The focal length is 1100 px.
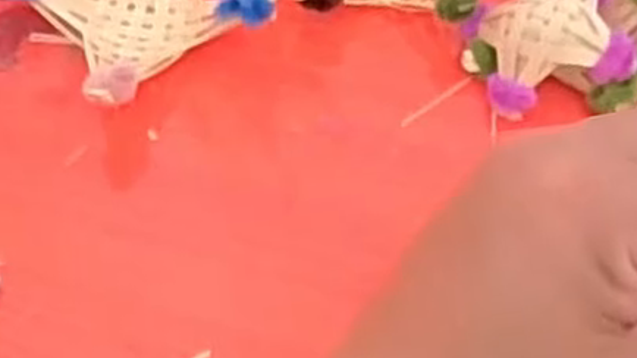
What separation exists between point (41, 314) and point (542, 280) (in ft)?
0.645

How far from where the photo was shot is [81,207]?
0.390m

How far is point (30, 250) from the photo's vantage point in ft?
1.230

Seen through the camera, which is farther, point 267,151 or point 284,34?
point 284,34

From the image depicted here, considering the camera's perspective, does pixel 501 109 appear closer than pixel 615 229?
No

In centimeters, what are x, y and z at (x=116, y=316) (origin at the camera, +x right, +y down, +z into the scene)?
(-6.6, 4.5, 35.6)

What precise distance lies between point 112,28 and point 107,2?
11 mm

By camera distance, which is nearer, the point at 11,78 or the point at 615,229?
the point at 615,229

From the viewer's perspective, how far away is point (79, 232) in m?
0.382

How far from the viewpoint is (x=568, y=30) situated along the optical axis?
0.402 metres

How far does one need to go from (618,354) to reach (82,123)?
0.256 metres

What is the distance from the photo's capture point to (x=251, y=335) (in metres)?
0.350

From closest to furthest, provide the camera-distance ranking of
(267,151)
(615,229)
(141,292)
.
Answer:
(615,229) < (141,292) < (267,151)

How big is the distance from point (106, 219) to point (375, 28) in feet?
0.462

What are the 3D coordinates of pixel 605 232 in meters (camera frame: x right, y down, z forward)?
(0.055, 0.010, 0.216)

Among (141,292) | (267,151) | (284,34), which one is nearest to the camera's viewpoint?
(141,292)

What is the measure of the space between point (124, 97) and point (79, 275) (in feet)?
0.221

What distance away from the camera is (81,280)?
36.6 centimetres

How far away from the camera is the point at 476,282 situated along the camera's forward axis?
22.0 centimetres

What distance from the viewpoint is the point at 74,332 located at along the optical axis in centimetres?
35.2

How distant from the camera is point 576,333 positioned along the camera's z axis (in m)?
0.216

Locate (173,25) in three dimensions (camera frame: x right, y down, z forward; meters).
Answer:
(-0.059, -0.063, 0.446)

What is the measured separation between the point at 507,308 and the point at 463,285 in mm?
11
